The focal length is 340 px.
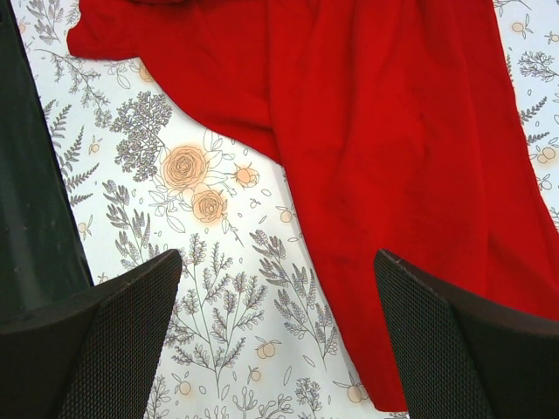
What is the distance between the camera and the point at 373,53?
25.5cm

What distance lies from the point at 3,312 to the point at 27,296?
25 mm

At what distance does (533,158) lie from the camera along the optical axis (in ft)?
0.806

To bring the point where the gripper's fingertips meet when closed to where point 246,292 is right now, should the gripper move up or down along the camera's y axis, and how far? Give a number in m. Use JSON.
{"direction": "down", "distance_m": 0.041}

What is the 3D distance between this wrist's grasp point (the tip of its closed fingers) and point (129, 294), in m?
0.066

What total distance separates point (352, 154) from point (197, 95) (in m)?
0.146

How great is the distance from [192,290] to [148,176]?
0.345 feet

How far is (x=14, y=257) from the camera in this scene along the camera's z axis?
300mm

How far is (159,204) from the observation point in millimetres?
287

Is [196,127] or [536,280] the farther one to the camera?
[196,127]

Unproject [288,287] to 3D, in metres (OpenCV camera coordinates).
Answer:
(0.007, 0.055, 0.255)

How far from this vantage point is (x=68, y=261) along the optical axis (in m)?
0.290

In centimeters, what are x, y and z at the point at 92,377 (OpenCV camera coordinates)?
(-4.4, 3.9, 8.0)

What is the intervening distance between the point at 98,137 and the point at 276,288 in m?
0.213

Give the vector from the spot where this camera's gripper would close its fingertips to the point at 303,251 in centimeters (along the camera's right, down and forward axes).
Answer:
(1.9, 1.0, 11.0)

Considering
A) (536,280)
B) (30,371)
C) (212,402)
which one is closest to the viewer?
(30,371)

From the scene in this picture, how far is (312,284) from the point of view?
25.3cm

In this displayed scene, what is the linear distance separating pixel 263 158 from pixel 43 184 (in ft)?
0.676

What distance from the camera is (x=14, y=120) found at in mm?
332

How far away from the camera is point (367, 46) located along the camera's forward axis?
25.7 cm

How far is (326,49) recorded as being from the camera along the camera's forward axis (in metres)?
0.272

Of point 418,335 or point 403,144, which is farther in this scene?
point 403,144

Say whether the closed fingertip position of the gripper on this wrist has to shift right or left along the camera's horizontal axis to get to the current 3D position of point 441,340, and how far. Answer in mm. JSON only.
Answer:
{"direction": "right", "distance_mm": 43}

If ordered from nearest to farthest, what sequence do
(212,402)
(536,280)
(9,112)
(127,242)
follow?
(536,280) → (212,402) → (127,242) → (9,112)

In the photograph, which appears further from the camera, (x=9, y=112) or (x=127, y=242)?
(x=9, y=112)

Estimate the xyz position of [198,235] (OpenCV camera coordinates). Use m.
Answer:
(-0.065, 0.018, 0.275)

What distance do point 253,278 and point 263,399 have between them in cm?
8.6
